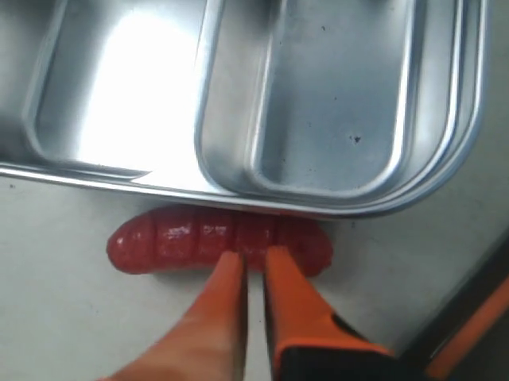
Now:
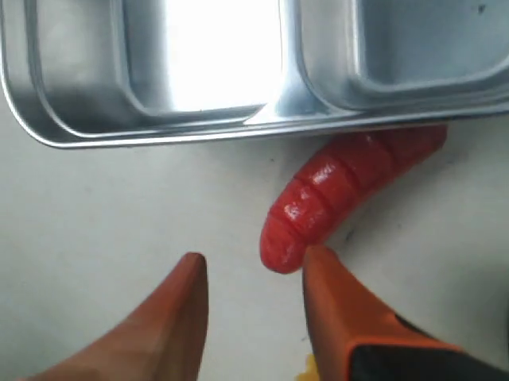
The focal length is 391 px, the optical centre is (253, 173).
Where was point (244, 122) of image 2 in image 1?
[131, 180]
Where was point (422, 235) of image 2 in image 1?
hidden
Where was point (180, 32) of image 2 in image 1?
[102, 89]
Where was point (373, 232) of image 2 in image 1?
hidden
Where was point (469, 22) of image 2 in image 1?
[347, 149]
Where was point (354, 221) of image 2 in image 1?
hidden
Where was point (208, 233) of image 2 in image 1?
[65, 296]
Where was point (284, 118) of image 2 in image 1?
[169, 182]
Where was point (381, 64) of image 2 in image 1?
[273, 164]
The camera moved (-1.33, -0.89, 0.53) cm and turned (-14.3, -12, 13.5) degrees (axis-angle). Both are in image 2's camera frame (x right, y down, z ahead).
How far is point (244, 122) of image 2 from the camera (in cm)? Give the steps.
Match in image 1: (131, 180)
Lens distortion: small
With the camera's turn undone = (131, 180) rotated by (14.3, 12, -13.5) degrees = (208, 102)
Parallax in x = 208 - 244 = -36 px
Pixels from centre = 208 - 253 = -45 px
Depth = (focal length * move right - pixels from centre * move ahead) / parallax = (391 * (-1.33) - (-45) * 0.53) / (-36) = (-520.03 - (-23.85)) / (-36) = -496.18 / (-36) = 13.8 cm
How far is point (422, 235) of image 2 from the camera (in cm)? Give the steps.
Match in image 1: hidden, so can't triangulate
Depth ≈ 16.0 cm
